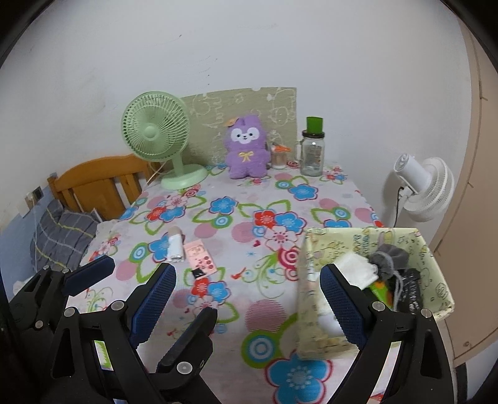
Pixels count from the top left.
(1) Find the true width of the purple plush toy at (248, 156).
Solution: ~126 mm.
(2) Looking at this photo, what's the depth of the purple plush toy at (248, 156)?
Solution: ~570 mm.
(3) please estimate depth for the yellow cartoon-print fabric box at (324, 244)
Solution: ~249 mm.
